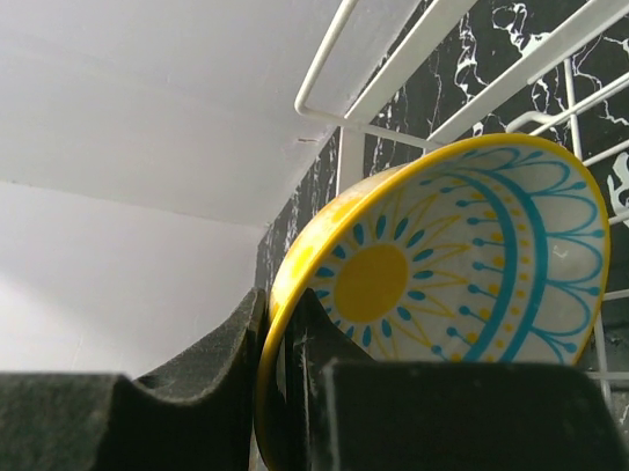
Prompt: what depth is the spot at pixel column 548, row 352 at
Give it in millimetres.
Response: 169 millimetres

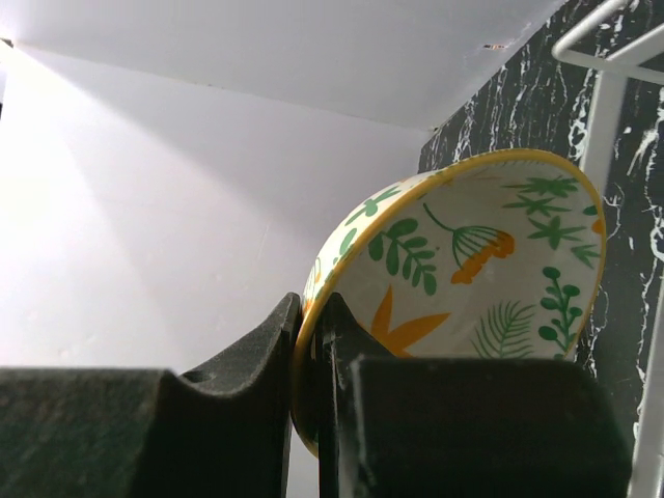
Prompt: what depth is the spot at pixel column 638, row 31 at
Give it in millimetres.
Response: 331 millimetres

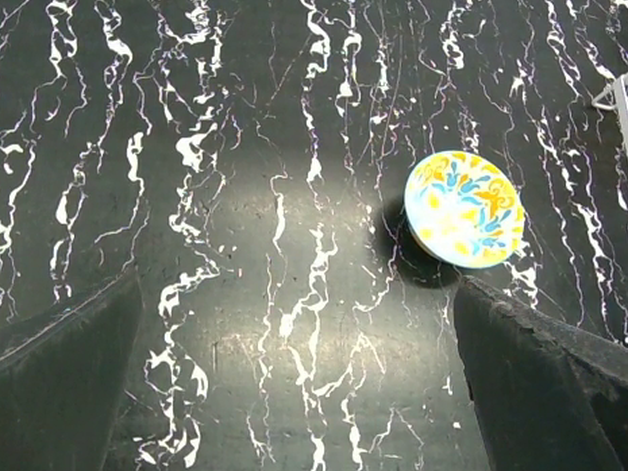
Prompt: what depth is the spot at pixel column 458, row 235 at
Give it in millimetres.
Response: 541 millimetres

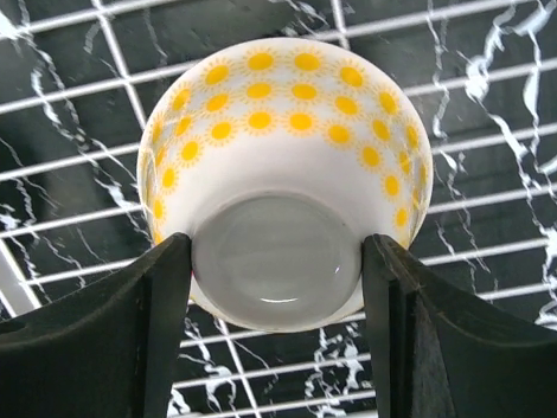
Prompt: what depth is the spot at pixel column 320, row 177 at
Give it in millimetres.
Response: 136 millimetres

